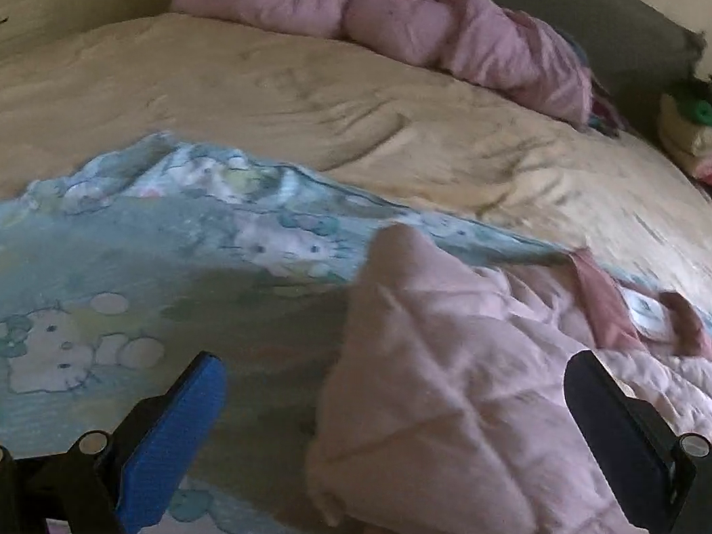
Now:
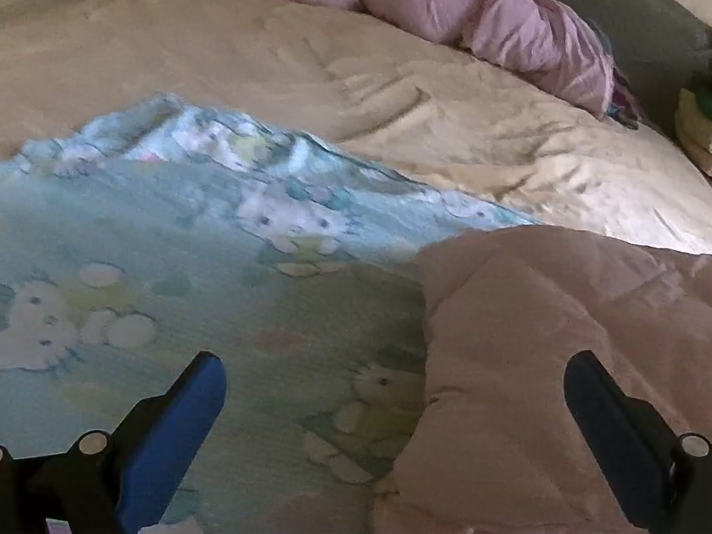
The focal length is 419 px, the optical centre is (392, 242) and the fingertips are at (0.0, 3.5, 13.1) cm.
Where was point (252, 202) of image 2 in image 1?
[247, 232]
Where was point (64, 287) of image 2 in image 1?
[77, 315]
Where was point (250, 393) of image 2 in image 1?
[253, 402]
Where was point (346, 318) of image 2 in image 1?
[337, 333]
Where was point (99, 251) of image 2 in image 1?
[107, 282]
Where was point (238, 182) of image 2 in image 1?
[232, 214]
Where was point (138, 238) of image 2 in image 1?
[143, 269]
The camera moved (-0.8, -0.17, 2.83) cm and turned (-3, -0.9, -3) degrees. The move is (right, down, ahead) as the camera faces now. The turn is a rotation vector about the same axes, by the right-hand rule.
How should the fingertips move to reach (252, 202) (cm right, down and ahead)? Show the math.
In image 1: (247, 232)
Lens distortion: small
With the camera's turn undone = (247, 232) rotated by (3, 0.9, 3) degrees = (255, 203)
Shift in x = 255 − 252 = 3 px, too small to triangulate
Depth ≈ 33.3 cm
Right of the camera ≈ -11.6 cm
Down from the camera ≈ -3.4 cm
From the fingertips = (right, down, depth) − fingertips = (-11.6, -3.4, 33.3) − (0.0, 3.5, 13.1) = (-11.6, -6.9, 20.2) cm
Between the fingers? no
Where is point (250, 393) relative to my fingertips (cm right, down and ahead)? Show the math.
In image 1: (253, 402)
Lens distortion: too large to triangulate
Depth ≈ 22.1 cm
Right of the camera ≈ -8.2 cm
Down from the camera ≈ 8.7 cm
From the fingertips = (right, down, depth) − fingertips = (-8.2, 8.7, 22.1) − (0.0, 3.5, 13.1) = (-8.2, 5.2, 9.0) cm
Between the fingers? no
